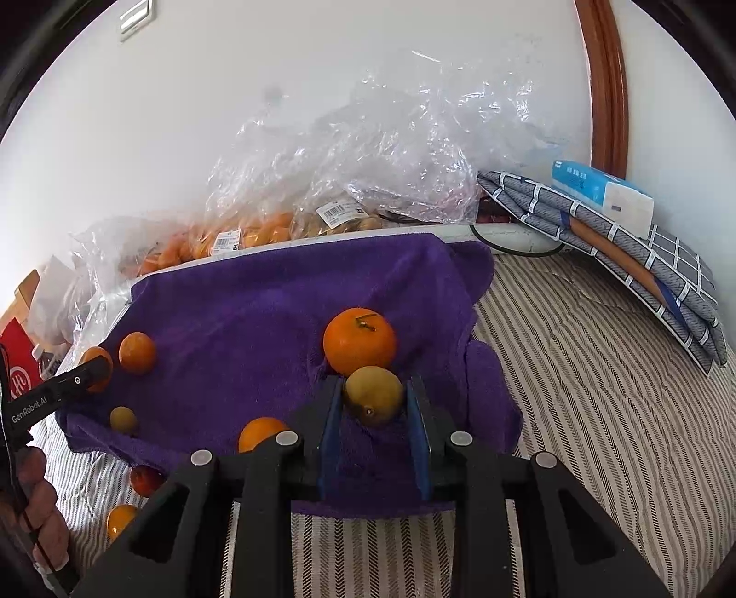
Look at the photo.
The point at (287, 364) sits 18.6 cm from the camera.
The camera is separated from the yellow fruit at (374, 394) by 10.8 cm.
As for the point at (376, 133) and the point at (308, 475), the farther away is the point at (376, 133).
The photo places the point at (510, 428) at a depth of 12.4 cm.
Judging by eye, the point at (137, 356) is 18.3 cm from the camera.
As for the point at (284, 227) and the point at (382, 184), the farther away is the point at (284, 227).
